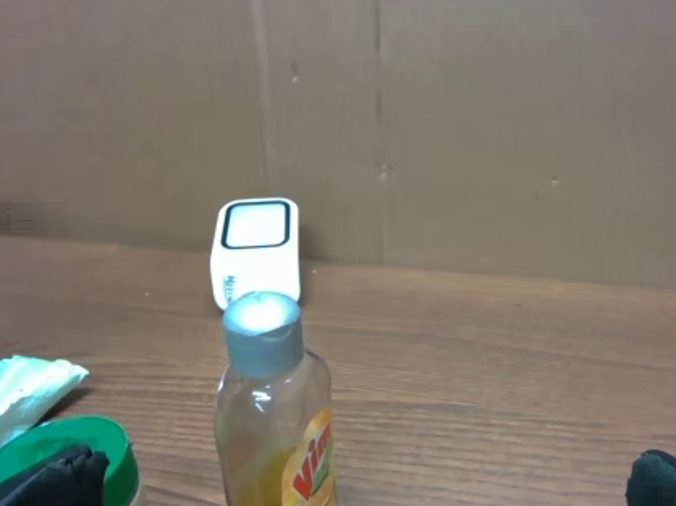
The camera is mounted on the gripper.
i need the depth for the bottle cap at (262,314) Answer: 20.6 cm, roughly.
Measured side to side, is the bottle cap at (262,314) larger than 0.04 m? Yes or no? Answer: No
